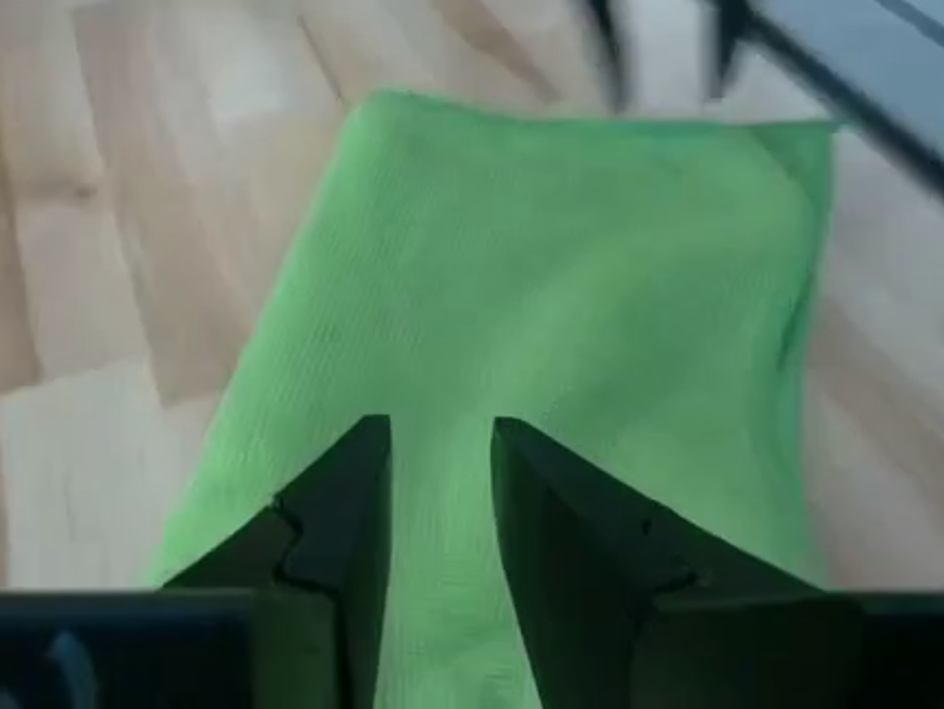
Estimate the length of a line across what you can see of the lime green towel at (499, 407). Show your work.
True span ≈ 15.8 cm
Edges: (229, 389), (797, 427)
Span in pixels = √((797 - 229)² + (427 - 389)²) = 569 px
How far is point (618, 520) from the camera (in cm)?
7.1
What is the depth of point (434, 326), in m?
0.210
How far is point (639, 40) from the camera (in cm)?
30.3
